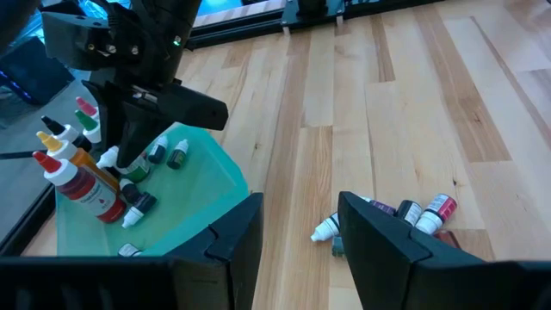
Determine the axial distance between the fingertips and the bottle at (79, 185). Answer in m. Digits only. 0.181
distance left right from fingers to the bottle at (79, 185) in m? Digits only. Positive means right. -0.231
